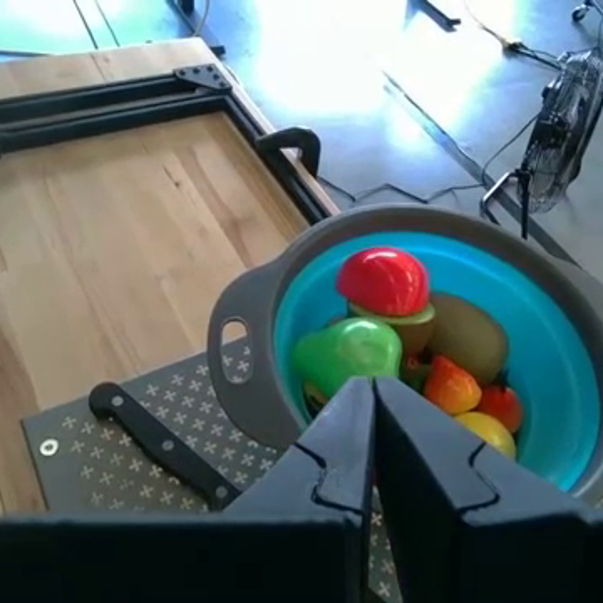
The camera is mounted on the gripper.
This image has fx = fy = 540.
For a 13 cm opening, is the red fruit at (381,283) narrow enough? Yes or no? Yes.
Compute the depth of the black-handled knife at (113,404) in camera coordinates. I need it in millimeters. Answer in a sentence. The black-handled knife at (113,404) sits 302 mm from the camera.
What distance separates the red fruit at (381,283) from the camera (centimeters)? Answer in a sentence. From the viewpoint of this photo, the red fruit at (381,283) is 30.6 cm away.
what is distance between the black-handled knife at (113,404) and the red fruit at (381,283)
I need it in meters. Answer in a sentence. Between the black-handled knife at (113,404) and the red fruit at (381,283), the distance is 0.165 m.
